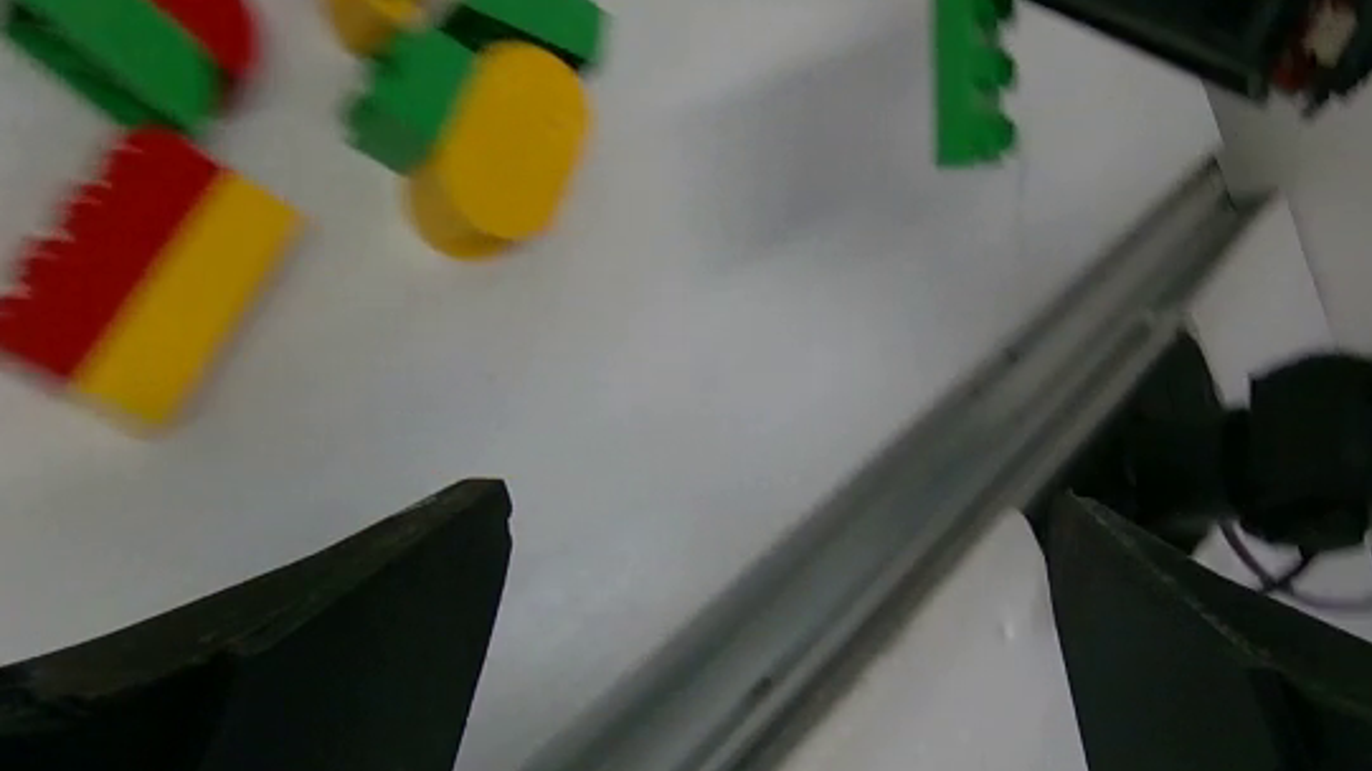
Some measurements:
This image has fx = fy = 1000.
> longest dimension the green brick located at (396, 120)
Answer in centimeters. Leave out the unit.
4
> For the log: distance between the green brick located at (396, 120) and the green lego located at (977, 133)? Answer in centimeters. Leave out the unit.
16
